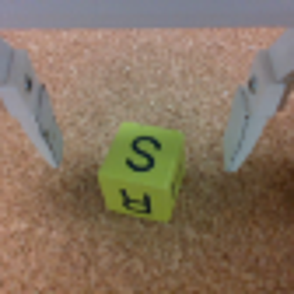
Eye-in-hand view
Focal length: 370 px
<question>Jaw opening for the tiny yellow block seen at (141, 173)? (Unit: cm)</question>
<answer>Maybe 3.4 cm.</answer>
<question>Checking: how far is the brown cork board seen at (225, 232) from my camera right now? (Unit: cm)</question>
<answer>That's 18.5 cm.</answer>
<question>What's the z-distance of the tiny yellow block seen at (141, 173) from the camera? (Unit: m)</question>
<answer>Roughly 0.168 m from the viewpoint.</answer>
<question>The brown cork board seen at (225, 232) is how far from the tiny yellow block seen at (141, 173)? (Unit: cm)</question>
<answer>Roughly 5.4 cm in a straight line.</answer>
